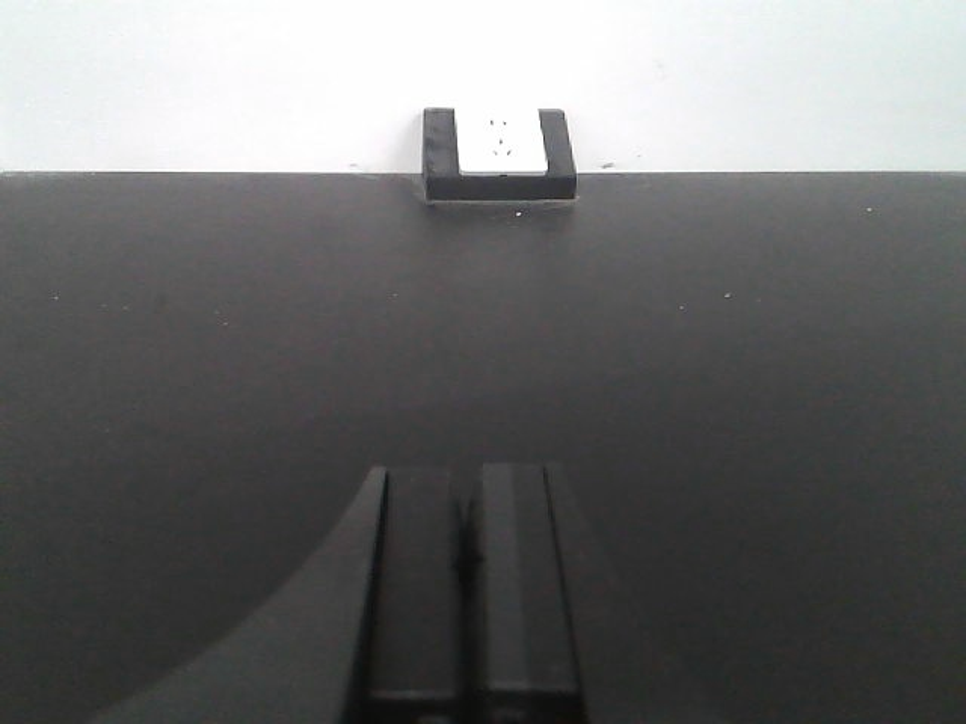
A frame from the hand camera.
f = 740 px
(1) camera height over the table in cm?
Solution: 23.8 centimeters
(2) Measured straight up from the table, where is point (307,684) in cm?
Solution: 17.5 centimeters
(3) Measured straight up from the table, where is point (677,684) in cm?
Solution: 17.3 centimeters
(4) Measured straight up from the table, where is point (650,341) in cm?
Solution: 0.0 centimeters
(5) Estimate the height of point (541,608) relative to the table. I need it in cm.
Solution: 16.9 centimeters
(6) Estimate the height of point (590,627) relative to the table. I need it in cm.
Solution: 17.0 centimeters
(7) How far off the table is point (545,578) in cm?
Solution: 16.8 centimeters
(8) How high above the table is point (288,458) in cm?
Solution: 0.0 centimeters
